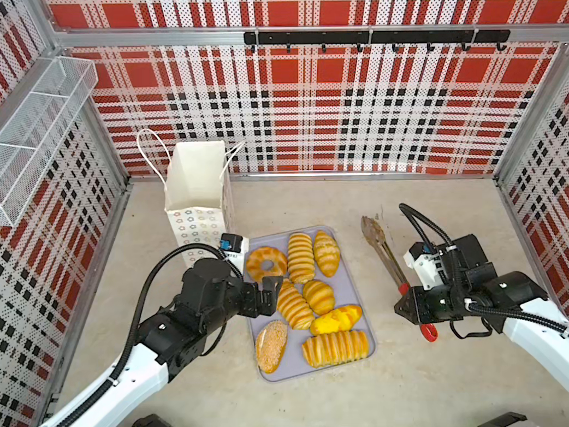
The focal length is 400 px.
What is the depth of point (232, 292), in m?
0.68
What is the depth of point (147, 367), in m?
0.52
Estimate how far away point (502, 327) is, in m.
0.55
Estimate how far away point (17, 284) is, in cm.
80.7
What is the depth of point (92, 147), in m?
1.11
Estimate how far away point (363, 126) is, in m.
1.17
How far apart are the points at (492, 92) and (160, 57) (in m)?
0.86
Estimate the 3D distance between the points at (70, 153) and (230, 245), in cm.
60.3
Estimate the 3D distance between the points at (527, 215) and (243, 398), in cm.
92.5
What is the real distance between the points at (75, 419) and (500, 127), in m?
1.19
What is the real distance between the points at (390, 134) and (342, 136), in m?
0.14
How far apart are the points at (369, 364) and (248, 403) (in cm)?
26.8
